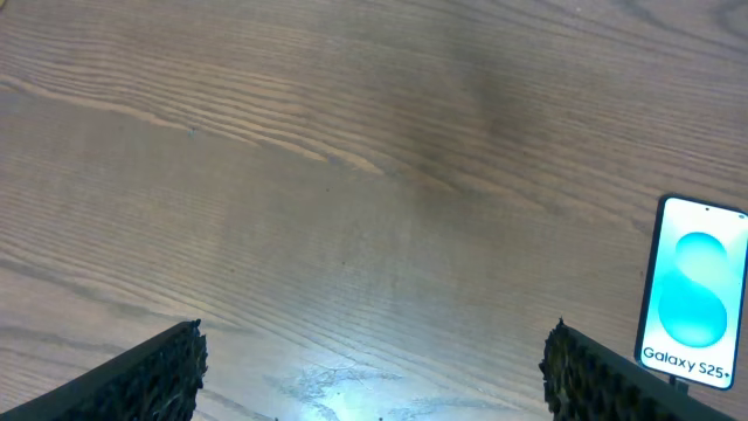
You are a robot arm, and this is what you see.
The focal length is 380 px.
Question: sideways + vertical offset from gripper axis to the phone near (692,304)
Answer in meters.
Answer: It's 0.278 m to the right and 0.147 m down.

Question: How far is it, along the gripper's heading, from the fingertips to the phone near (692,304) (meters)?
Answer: Roughly 0.190 m.

